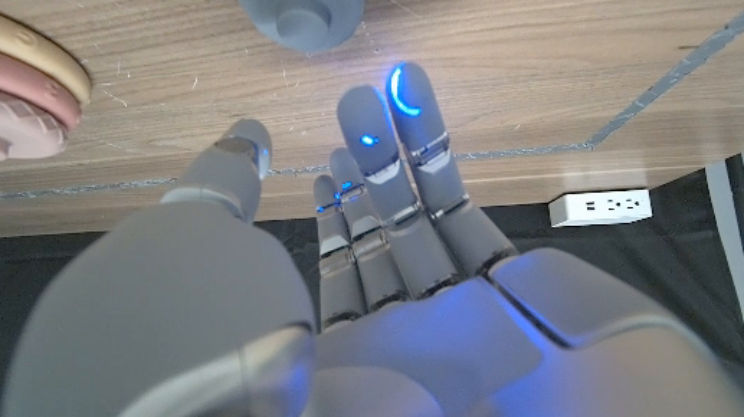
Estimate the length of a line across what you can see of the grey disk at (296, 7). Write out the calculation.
True size: about 5.8 cm
Edges: (242, 7), (363, 7)
Size in pixels = 363 - 242 = 121 px
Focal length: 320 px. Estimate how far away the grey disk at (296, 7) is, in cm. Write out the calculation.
Depth = focal length * true size / size in pixels = 320 * 5.8 / 121 = 15.3 cm
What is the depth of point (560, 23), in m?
0.193
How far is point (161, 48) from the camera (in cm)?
20.0
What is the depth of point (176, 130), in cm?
29.8
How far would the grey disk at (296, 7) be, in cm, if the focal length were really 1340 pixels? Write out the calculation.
Depth = focal length * true size / size in pixels = 1340 * 5.8 / 121 = 64.2 cm
